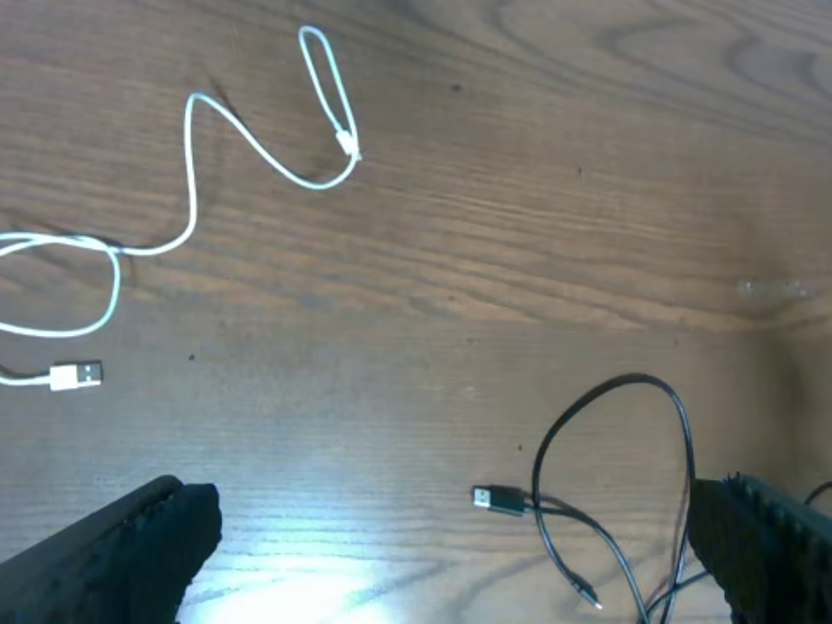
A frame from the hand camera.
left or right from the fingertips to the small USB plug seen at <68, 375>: left
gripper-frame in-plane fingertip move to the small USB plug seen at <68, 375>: left by 0.237m, down by 0.112m
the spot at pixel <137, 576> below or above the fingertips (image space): below
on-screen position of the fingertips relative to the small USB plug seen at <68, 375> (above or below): below
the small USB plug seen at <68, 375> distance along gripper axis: 0.218m
